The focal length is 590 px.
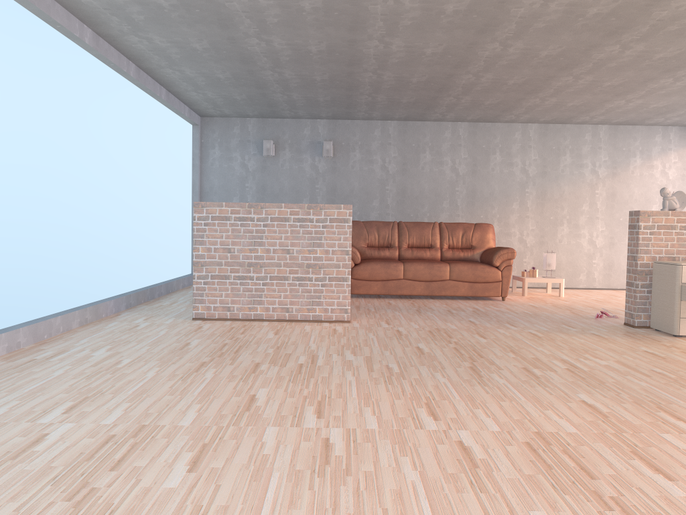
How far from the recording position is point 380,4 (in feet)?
14.1

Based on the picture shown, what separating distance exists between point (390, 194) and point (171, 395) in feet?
21.0

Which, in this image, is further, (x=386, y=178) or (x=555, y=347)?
(x=386, y=178)

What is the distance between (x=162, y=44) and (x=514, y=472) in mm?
4783

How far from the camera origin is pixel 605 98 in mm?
7172

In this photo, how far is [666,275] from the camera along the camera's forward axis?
504cm

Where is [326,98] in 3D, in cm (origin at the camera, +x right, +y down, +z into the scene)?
(-21, -199, 746)

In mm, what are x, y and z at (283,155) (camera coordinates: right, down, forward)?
(-887, -1528, 8888)

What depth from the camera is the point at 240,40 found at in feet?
17.1

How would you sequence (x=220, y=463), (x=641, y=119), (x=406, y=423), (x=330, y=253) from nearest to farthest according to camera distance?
(x=220, y=463)
(x=406, y=423)
(x=330, y=253)
(x=641, y=119)

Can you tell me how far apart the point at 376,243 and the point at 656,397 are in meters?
5.09

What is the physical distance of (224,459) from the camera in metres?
2.14

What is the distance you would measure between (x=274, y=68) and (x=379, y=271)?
2652 mm

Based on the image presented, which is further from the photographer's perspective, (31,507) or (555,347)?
(555,347)

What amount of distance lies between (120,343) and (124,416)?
1.71 metres

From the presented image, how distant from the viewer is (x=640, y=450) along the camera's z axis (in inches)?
90.8

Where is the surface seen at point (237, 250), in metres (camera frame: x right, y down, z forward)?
(-0.94, -0.06, 5.30)

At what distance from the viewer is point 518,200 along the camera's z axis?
352 inches

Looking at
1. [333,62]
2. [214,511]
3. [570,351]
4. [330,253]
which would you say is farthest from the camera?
[333,62]

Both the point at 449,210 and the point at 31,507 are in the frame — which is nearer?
the point at 31,507

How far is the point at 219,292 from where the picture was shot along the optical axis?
17.4ft

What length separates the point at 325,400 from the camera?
290 cm

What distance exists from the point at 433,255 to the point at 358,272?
46.7 inches
